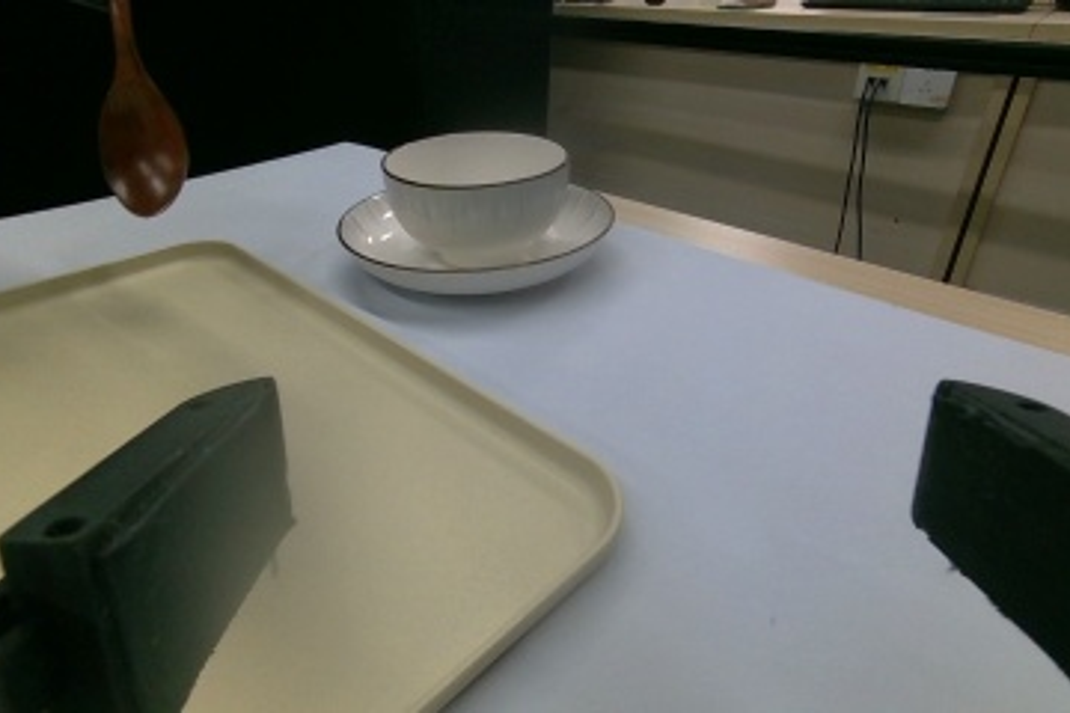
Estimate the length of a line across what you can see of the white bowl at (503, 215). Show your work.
Real size: about 10.5 cm
Opposite edges: (387, 199), (566, 199)
Size in pixels = 566 - 387 = 179 px
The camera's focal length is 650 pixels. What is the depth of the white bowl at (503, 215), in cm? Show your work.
Distance from the camera = focal length * real size / size in pixels = 650 * 10.5 / 179 = 38.1 cm
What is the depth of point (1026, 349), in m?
0.332
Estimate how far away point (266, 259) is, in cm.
44.6
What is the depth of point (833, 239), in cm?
148.5
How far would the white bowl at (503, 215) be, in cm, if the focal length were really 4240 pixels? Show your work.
Distance from the camera = focal length * real size / size in pixels = 4240 * 10.5 / 179 = 248.7 cm
